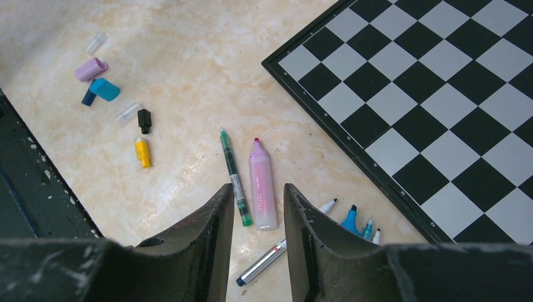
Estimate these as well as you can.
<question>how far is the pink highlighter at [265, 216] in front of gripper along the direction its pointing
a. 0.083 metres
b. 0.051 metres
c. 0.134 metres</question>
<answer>b. 0.051 metres</answer>
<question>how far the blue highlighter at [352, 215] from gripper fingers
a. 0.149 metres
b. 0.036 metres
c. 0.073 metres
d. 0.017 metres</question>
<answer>a. 0.149 metres</answer>
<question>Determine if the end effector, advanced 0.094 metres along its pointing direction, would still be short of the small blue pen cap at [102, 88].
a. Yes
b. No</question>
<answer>a. Yes</answer>
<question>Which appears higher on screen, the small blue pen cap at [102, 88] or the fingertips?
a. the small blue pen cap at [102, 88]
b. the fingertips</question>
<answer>a. the small blue pen cap at [102, 88]</answer>
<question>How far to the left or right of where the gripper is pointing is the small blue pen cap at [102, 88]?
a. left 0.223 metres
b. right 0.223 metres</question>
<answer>a. left 0.223 metres</answer>
